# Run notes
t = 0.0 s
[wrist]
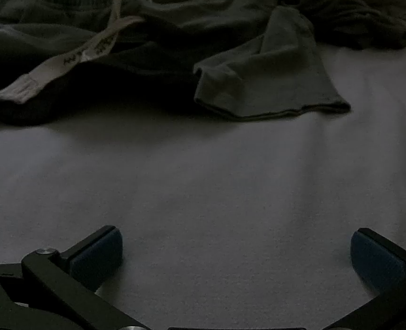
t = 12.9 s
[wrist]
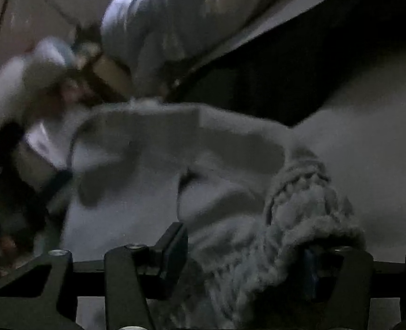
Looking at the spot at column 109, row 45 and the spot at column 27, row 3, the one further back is the spot at column 27, row 3.
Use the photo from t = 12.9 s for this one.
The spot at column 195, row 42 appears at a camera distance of 31.6 inches.
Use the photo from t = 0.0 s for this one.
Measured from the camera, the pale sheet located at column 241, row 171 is 7.2 inches away.
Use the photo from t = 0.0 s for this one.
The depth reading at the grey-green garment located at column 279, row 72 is 11.6 inches.
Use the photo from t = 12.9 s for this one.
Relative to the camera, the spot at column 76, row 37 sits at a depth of 58.4 inches.
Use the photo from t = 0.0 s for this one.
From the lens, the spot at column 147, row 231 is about 5.9 inches away.
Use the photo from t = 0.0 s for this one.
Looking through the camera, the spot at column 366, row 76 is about 12.2 inches away.
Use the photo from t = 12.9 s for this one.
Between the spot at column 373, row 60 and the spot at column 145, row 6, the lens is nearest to the spot at column 373, row 60.
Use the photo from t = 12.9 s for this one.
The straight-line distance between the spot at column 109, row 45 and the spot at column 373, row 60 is 40.5 inches.
